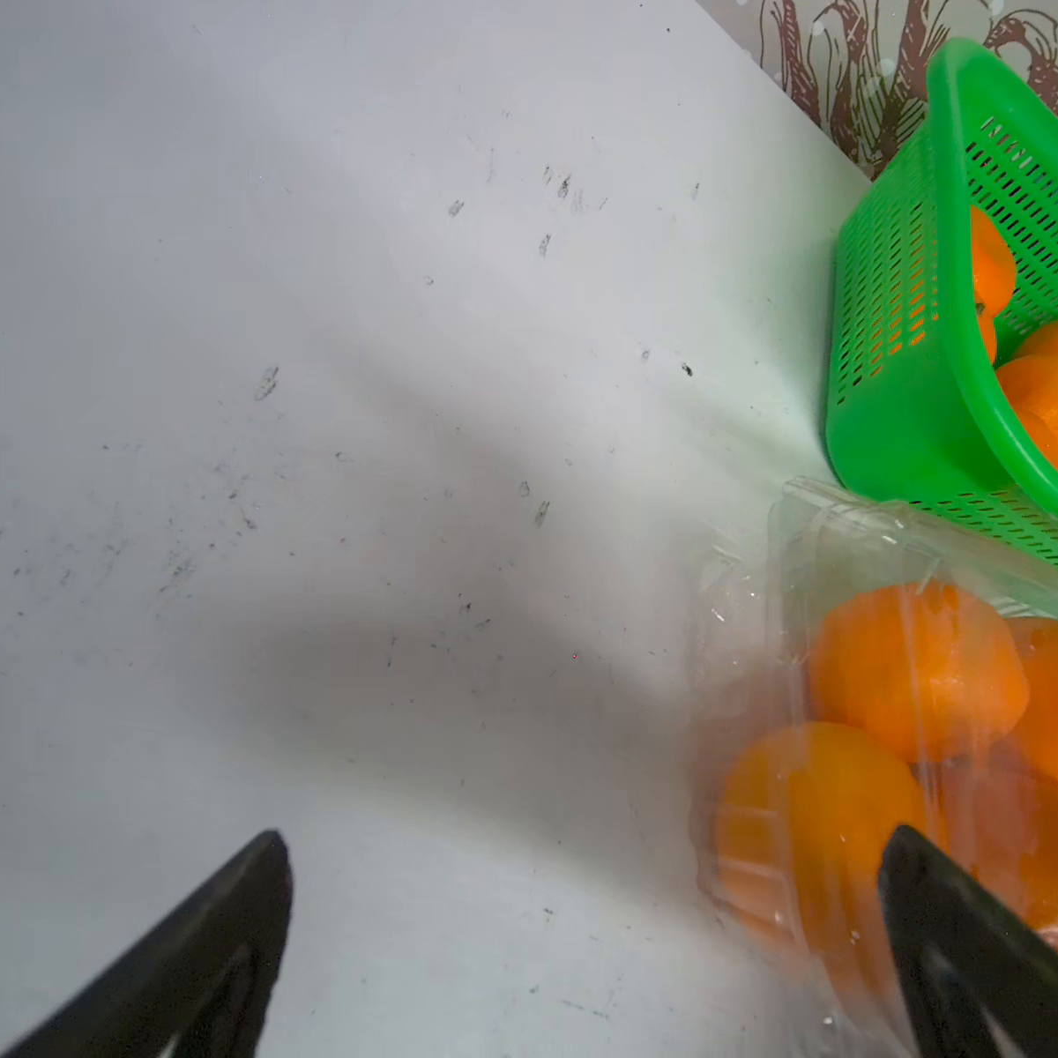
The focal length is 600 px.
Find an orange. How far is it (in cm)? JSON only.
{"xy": [916, 674], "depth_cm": 20.4}
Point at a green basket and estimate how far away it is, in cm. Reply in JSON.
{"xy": [928, 443], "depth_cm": 25.9}
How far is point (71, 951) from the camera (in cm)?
13.3
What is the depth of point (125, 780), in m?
0.145
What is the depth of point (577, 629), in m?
0.215
